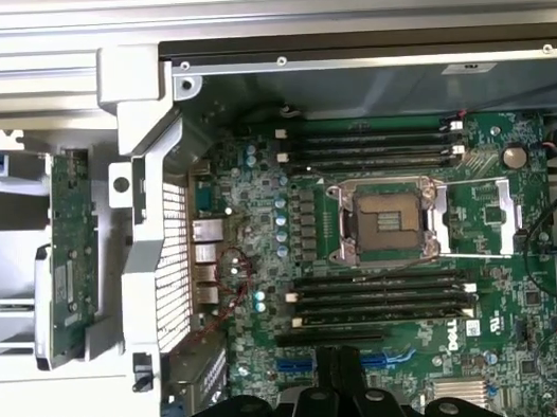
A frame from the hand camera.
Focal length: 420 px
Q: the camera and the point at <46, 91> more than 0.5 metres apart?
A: Nope.
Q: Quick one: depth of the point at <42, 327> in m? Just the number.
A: 0.307
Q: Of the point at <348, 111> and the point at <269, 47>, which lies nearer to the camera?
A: point at <269, 47>
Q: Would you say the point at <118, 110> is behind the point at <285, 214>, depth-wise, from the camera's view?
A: Nope.
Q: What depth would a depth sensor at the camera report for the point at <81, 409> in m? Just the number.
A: 0.381
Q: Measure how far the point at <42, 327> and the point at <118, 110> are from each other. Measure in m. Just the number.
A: 0.183
